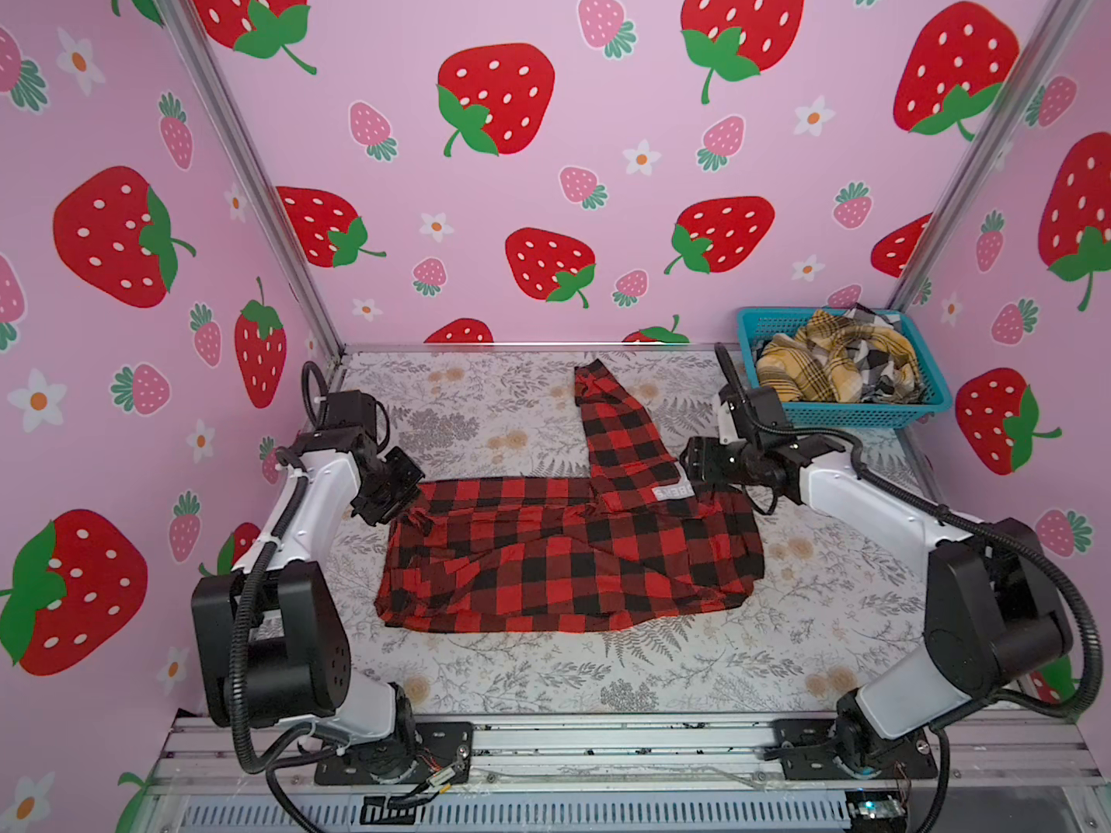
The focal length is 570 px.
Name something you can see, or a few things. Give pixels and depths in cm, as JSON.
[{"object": "yellow plaid shirt", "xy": [831, 360], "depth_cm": 107.7}, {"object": "teal plastic basket", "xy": [850, 367], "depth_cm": 106.9}]
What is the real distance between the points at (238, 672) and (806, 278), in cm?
111.6
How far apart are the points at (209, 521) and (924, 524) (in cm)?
91.1
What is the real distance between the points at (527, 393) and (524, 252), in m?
0.28
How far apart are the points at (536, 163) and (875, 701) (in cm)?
89.8
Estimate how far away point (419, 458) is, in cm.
106.1
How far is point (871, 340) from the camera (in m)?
1.10
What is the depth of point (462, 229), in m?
1.06
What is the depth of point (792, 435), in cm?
72.1
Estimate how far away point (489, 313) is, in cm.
120.9
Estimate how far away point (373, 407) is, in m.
0.76
